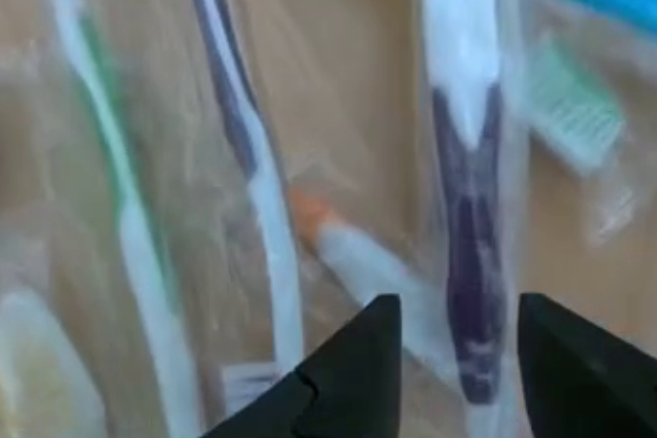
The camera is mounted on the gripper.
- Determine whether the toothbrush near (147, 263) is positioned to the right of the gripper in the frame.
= no
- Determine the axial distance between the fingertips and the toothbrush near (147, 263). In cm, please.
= 1.2
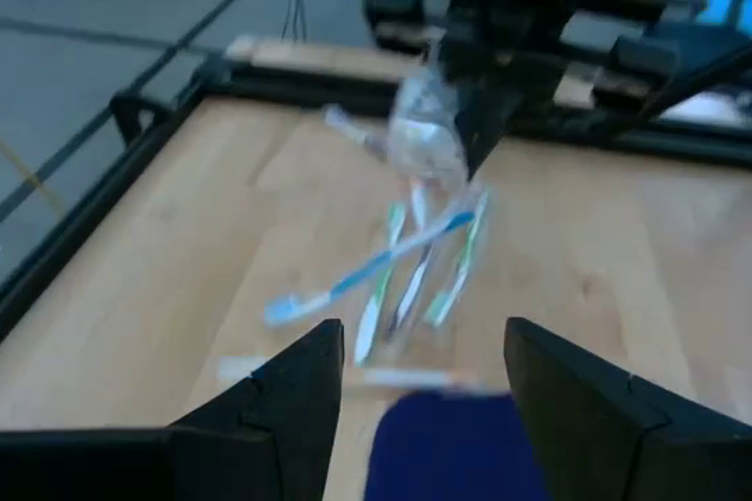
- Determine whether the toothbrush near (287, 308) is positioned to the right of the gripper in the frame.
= no
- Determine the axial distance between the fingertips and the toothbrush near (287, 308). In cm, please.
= 24.2
